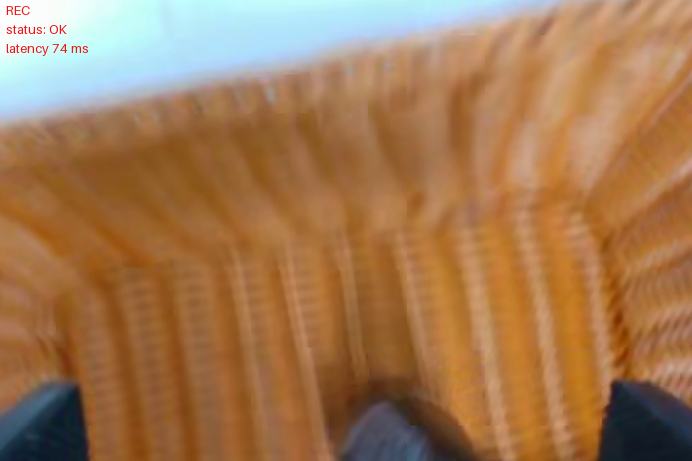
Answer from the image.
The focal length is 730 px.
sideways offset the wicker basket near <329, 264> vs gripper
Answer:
left by 0.3 cm
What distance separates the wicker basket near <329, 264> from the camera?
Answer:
approximately 28.9 cm
